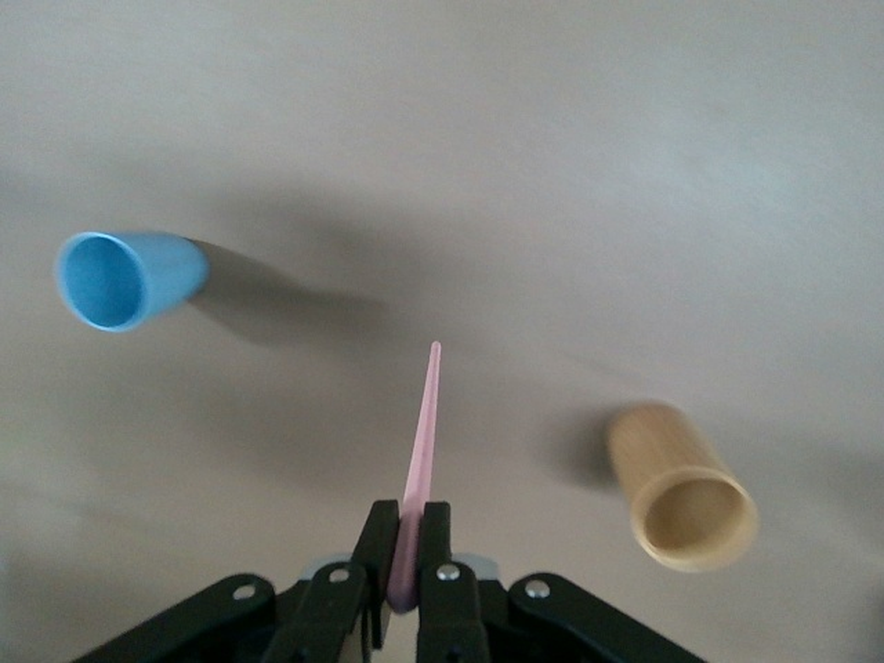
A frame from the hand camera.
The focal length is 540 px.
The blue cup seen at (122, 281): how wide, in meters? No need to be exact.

0.07 meters

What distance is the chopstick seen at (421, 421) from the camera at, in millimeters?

209 millimeters

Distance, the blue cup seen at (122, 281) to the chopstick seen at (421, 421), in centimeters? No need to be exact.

40 centimeters

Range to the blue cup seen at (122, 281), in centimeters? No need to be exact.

48 centimeters

